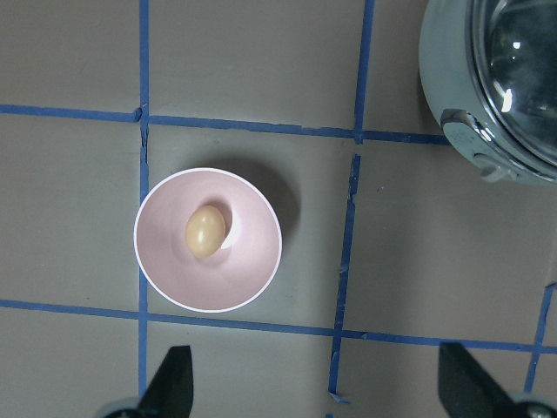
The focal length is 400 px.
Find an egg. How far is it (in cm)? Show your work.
Position in the image: (205, 230)
Opposite edges: (205, 205), (205, 256)
Size in the image = 256 - 205 = 51 px
Real size ~ 5.5 cm
Distance = focal length * real size / size in the image = 400 * 5.5 / 51 = 43.1 cm
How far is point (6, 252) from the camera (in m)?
0.49
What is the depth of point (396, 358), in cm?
49.7
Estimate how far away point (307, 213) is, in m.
0.47
